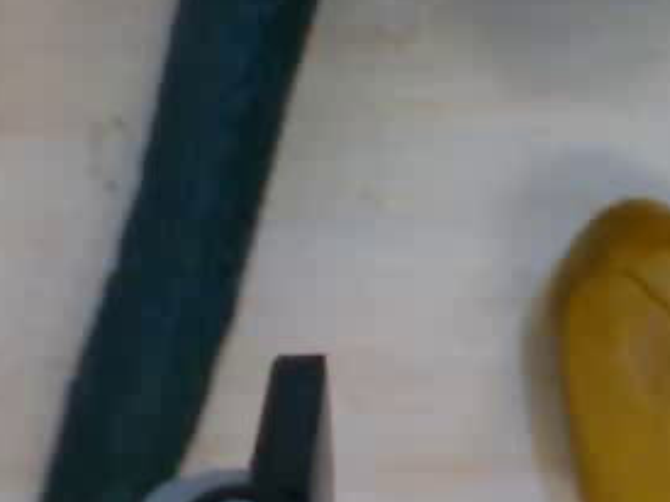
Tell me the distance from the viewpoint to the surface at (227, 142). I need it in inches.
15.1
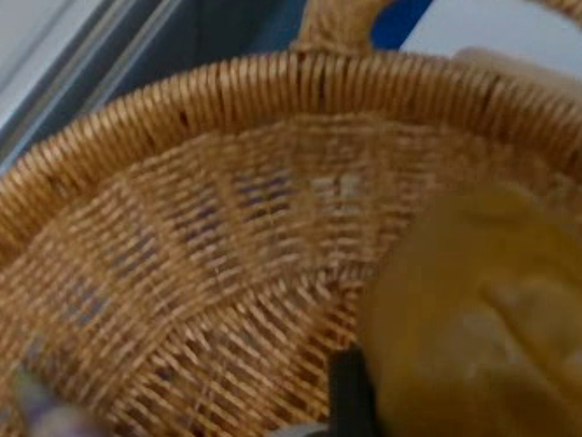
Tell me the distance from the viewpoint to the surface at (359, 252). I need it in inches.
13.1
